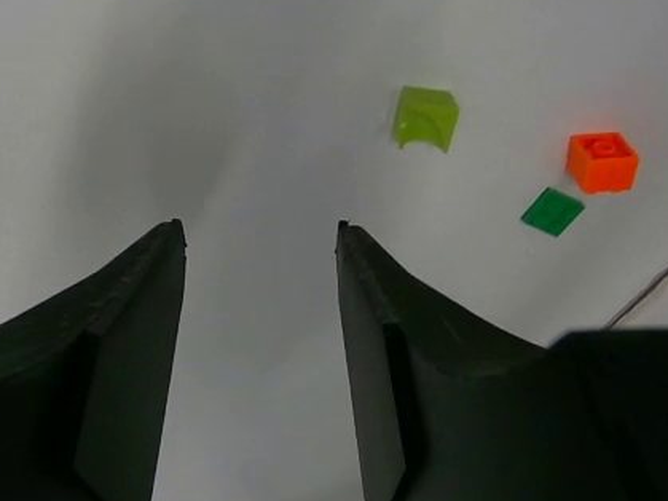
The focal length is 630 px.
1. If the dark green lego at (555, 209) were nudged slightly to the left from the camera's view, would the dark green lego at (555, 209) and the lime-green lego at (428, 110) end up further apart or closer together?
Closer together
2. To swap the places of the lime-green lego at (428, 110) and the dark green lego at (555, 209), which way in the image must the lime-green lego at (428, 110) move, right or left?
Right
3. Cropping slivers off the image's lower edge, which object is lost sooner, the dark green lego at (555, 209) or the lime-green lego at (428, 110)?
The dark green lego
